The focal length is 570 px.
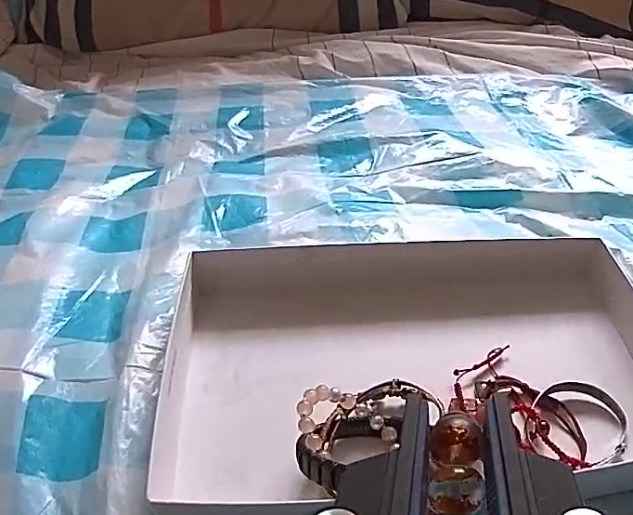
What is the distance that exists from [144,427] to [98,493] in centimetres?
4.8

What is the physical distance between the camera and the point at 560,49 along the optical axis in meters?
0.787

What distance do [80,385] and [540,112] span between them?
1.985ft

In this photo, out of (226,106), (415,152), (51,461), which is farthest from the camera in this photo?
(226,106)

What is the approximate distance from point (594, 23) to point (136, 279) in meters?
0.910

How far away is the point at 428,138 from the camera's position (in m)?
0.605

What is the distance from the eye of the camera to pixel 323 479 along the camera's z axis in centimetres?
25.0

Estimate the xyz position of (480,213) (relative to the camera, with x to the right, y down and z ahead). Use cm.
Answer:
(14.2, -3.9, 48.4)

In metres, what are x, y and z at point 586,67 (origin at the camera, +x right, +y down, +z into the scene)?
(0.387, -0.288, 0.748)

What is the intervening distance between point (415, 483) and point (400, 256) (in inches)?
11.77

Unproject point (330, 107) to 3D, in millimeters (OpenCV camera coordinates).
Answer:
(13, -182, 687)

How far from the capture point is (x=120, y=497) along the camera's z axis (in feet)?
0.877

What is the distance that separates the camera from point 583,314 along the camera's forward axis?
14.43 inches

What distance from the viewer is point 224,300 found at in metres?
0.390

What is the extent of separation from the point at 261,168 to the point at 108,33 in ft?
1.564

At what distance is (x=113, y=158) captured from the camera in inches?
23.67

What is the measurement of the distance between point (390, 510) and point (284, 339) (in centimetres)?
28.1

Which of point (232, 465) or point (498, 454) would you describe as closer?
point (498, 454)

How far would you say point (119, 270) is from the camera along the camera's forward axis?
0.441m

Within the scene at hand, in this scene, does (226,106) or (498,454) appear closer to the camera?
(498,454)

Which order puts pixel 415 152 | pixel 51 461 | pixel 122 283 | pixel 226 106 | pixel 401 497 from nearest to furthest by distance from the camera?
pixel 401 497 < pixel 51 461 < pixel 122 283 < pixel 415 152 < pixel 226 106

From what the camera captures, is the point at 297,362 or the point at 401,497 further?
the point at 297,362

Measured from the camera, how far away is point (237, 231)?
470 mm
